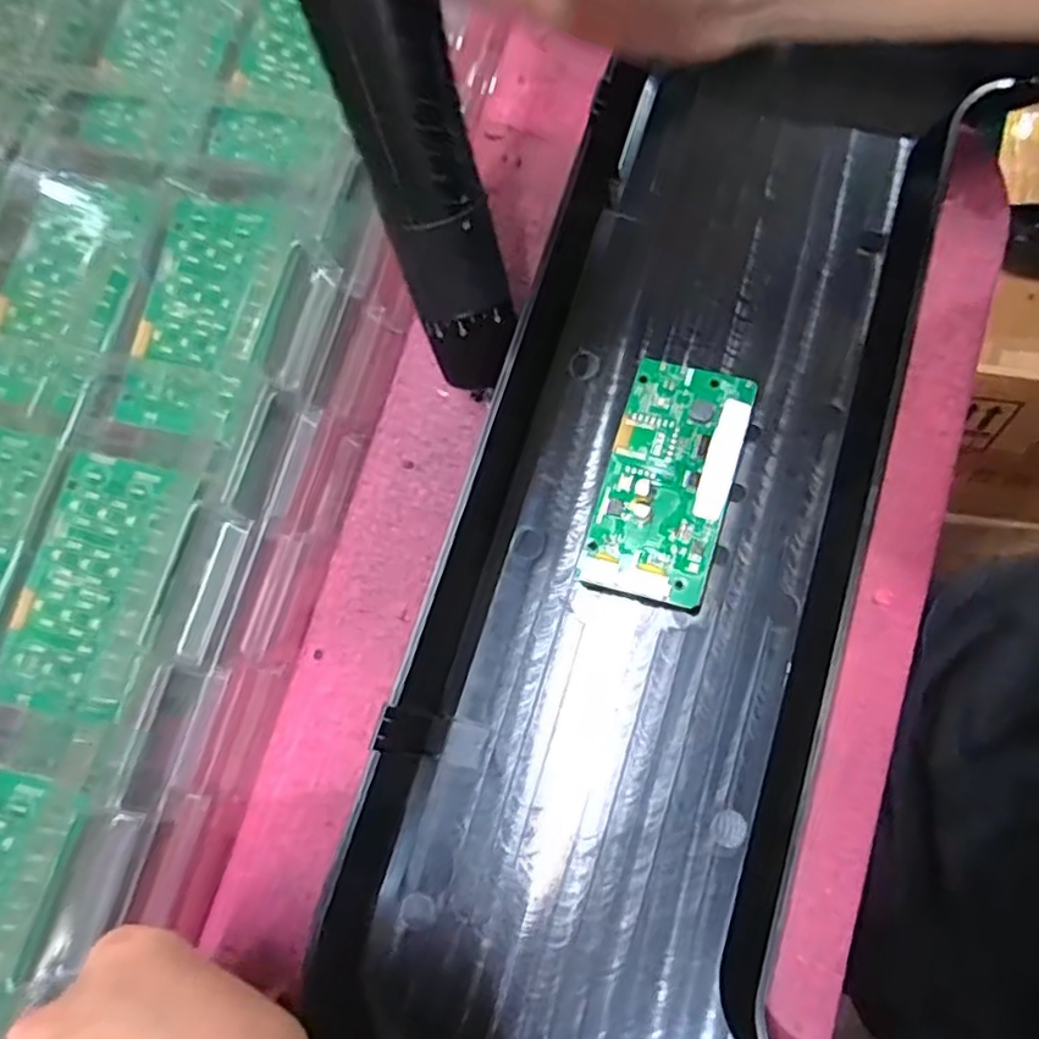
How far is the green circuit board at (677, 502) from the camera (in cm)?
28.8
